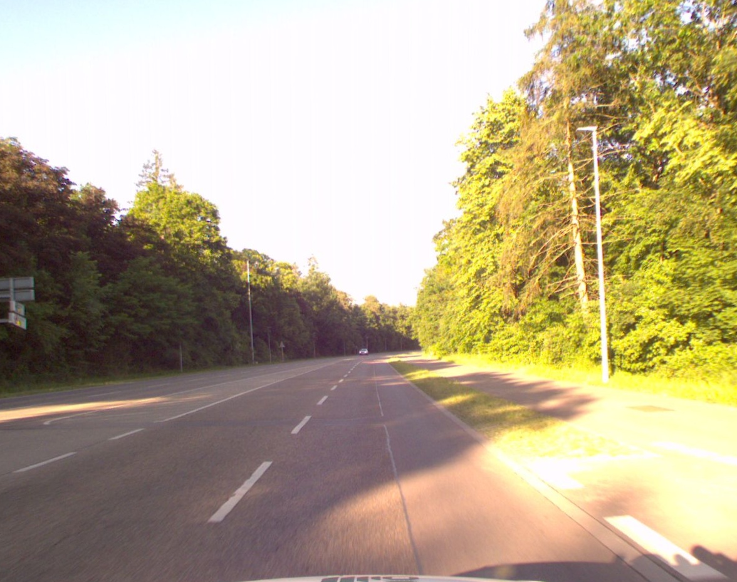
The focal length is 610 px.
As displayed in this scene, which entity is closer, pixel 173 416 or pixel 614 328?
pixel 173 416

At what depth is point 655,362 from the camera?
64.0 feet

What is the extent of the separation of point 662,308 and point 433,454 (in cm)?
1225

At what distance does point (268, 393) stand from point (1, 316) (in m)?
17.5

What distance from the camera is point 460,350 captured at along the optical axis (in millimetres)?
59668

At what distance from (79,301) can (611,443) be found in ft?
117

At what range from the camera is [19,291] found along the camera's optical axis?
27114 millimetres

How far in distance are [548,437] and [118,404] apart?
14147 mm

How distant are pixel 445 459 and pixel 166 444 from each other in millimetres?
4754

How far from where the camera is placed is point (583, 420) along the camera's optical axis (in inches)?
465

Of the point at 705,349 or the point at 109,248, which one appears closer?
the point at 705,349

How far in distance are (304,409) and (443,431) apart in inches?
215

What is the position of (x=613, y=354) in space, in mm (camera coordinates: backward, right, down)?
(-23244, 9315, 2471)

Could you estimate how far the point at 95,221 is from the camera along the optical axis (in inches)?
1754

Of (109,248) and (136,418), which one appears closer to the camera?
(136,418)

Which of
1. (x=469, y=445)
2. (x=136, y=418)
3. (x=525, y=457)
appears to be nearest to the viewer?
(x=525, y=457)

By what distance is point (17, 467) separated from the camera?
806 centimetres

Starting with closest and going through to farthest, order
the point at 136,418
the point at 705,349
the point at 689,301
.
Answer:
the point at 136,418
the point at 705,349
the point at 689,301

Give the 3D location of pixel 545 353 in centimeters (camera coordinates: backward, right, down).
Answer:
(-3058, 888, 316)

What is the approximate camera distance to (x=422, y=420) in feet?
42.4

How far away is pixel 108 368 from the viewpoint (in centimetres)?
4235

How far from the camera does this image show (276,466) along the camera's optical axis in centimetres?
785

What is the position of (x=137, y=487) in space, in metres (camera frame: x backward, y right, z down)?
(-6.70, -2.64, 2.22)
